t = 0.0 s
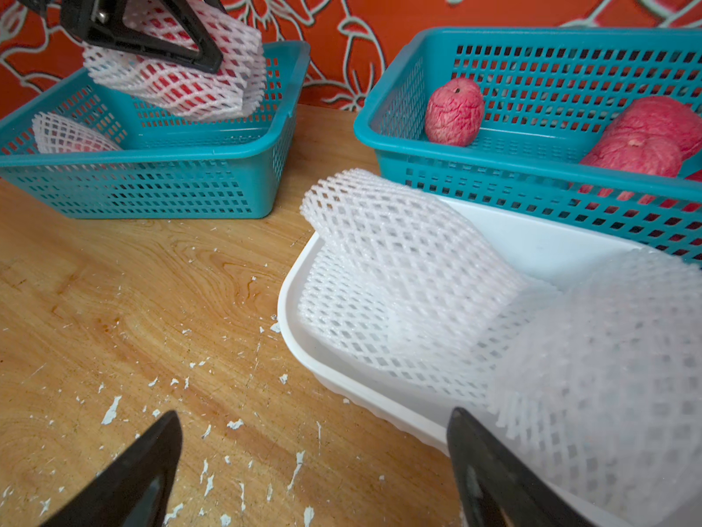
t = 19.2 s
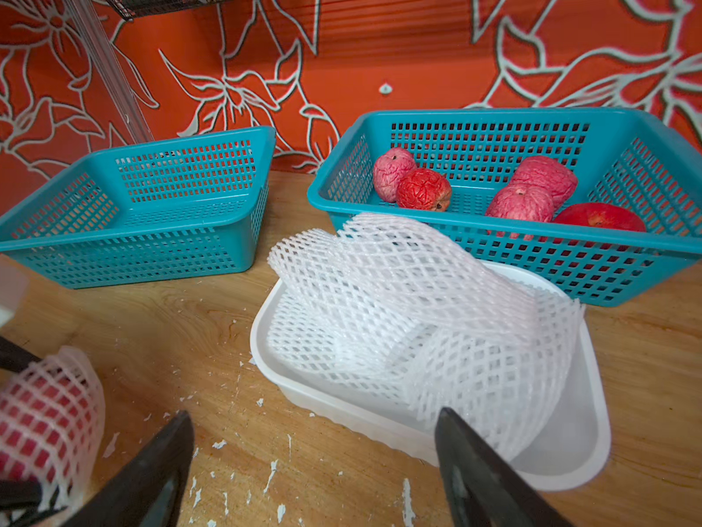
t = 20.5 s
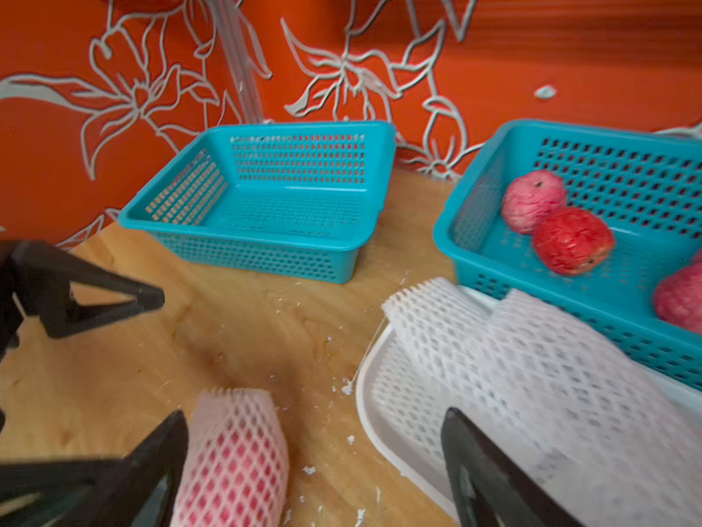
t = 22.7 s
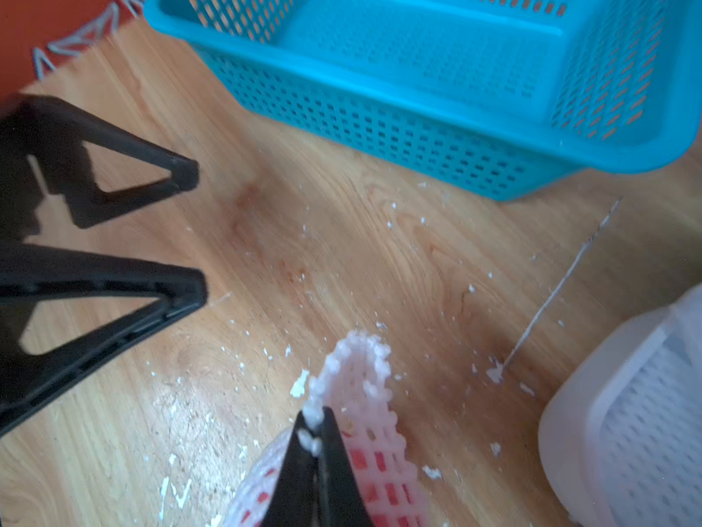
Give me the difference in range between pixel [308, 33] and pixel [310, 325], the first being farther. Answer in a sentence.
With pixel [310, 325] set to zero depth, pixel [308, 33] sits at 10.0 centimetres.
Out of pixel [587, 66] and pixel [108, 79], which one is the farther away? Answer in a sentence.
Of pixel [587, 66] and pixel [108, 79], the more remote from the camera is pixel [108, 79].
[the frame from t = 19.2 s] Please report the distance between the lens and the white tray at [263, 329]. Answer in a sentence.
The white tray at [263, 329] is at a depth of 25.1 centimetres.
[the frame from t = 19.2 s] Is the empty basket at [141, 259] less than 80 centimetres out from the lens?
yes
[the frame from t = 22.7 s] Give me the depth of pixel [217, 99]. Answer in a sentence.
The camera depth at pixel [217, 99] is 31.3 centimetres.
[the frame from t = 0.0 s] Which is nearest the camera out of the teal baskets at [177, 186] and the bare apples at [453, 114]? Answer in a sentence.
The teal baskets at [177, 186] and the bare apples at [453, 114] differ in depth, and the closer of them is the teal baskets.
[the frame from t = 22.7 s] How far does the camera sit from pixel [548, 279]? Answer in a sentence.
From the lens, pixel [548, 279] is about 24.6 centimetres away.
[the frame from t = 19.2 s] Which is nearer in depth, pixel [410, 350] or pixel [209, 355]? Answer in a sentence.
Of pixel [410, 350] and pixel [209, 355], the camera is closer to pixel [410, 350].
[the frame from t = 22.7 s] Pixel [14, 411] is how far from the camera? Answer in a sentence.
The photo places pixel [14, 411] at a depth of 8.3 centimetres.
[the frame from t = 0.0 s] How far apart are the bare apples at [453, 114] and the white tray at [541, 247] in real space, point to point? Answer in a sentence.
The bare apples at [453, 114] and the white tray at [541, 247] sit about 19.6 centimetres from each other.
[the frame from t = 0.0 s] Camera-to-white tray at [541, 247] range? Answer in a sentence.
As far as I can tell, the white tray at [541, 247] is 23.8 centimetres from the camera.
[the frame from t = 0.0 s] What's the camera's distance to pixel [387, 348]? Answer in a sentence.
Pixel [387, 348] has a depth from the camera of 20.1 centimetres.
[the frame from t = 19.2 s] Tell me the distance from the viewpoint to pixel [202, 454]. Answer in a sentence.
In camera coordinates, pixel [202, 454] has a depth of 23.9 centimetres.
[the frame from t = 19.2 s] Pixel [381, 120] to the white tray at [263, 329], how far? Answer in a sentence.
The distance separating pixel [381, 120] and the white tray at [263, 329] is roughly 36.7 centimetres.
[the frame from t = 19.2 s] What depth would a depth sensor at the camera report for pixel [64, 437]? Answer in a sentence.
Pixel [64, 437] has a depth from the camera of 15.7 centimetres.
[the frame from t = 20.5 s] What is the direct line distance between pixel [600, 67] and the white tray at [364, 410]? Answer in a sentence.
The 3D distance between pixel [600, 67] and the white tray at [364, 410] comes to 43.8 centimetres.
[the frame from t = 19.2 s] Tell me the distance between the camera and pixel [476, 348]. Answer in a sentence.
The distance between the lens and pixel [476, 348] is 21.2 centimetres.
